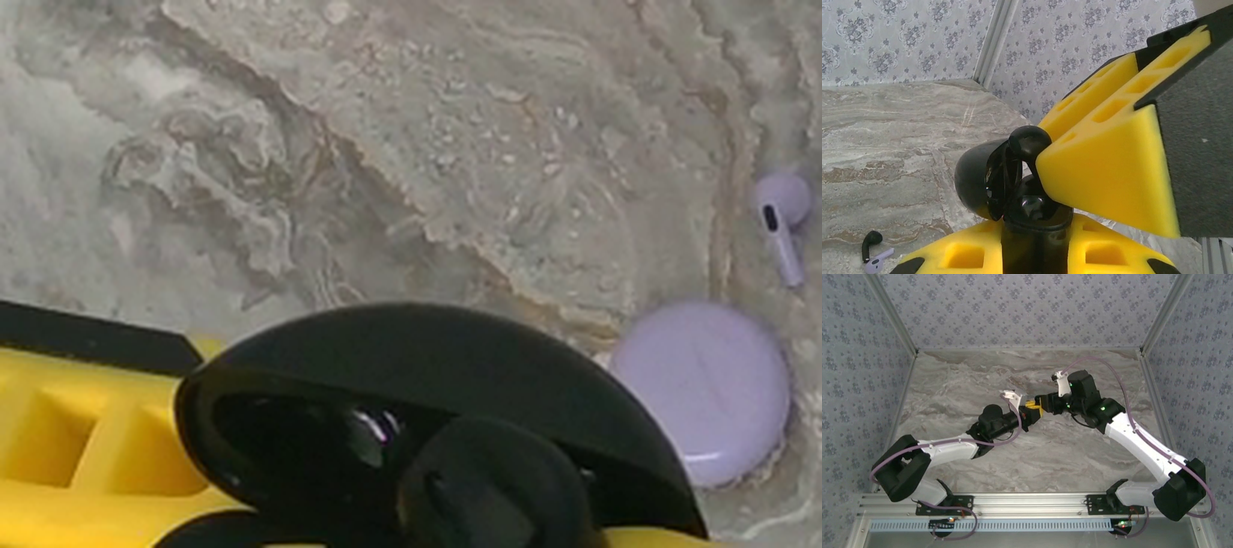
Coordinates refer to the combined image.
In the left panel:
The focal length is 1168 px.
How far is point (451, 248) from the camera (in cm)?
37.7
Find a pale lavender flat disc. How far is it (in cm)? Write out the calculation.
Location: (707, 391)
Edge pixels: (659, 311), (768, 456)
Size in the image = √((768 - 659)² + (456 - 311)²) = 181 px
Real size ≈ 4.7 cm
Distance = focal length × real size / size in the image = 1168 × 4.7 / 181 = 30.3 cm
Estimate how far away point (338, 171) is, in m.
0.408
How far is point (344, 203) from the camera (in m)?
0.401
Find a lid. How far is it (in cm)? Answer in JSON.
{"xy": [388, 391], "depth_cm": 9.1}
